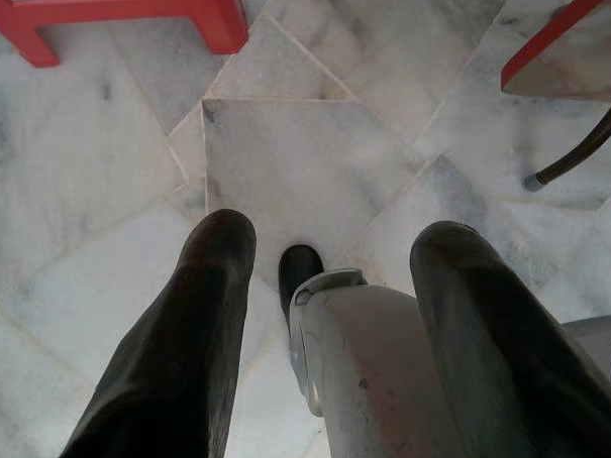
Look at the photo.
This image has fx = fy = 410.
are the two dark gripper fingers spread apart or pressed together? spread apart
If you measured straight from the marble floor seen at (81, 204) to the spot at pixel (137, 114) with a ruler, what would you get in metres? Around 0.163 m.
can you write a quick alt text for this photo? a gripper with two dark fingers points down at a pale marble floor, with bits of red furniture at the top edges.
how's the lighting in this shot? it's soft and a bit dim, with the dark fingers losing some detail near the bottom.
